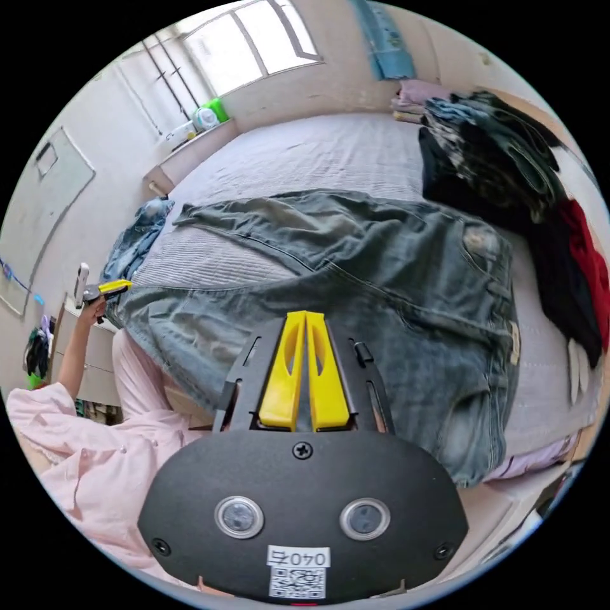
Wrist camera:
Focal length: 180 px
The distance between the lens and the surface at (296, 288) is 25.7 centimeters.
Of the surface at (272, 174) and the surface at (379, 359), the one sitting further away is the surface at (272, 174).
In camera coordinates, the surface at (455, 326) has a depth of 18.8 centimeters.
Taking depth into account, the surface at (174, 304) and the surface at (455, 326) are 53.3 centimeters apart.
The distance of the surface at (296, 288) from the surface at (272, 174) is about 55.6 centimeters.
